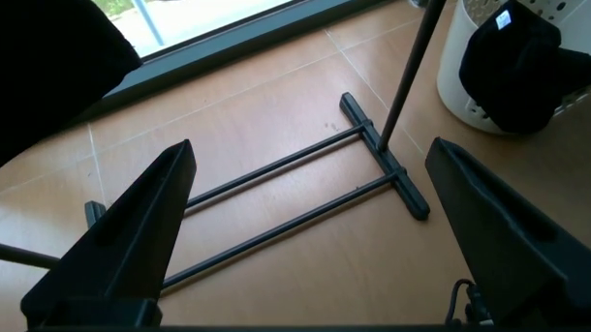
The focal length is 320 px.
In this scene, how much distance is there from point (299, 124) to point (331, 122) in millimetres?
90

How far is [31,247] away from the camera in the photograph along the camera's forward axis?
783 mm

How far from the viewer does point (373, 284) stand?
68.4 cm

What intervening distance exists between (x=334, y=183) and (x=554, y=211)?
50.6 centimetres

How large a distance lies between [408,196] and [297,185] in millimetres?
271

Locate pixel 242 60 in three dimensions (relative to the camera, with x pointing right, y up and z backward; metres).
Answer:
(-0.174, 0.347, -1.021)

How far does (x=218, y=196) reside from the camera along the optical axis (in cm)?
80.9

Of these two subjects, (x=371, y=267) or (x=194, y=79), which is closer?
(x=371, y=267)

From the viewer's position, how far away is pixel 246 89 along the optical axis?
3.176 ft

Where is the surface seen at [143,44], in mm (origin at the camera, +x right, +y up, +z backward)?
(-475, 383, -963)

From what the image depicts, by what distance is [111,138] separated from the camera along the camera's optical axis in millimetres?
926

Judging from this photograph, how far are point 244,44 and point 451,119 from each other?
2.158ft

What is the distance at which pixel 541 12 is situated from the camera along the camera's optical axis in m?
0.84

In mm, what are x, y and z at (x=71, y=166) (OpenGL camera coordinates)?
(-653, -3, -890)

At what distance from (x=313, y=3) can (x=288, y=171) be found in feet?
1.95

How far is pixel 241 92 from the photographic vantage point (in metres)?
0.96

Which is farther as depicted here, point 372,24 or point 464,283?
point 372,24

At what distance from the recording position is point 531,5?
820mm

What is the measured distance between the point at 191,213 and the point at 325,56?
630 mm

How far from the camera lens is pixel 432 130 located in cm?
85.1

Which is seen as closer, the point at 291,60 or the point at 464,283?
the point at 464,283
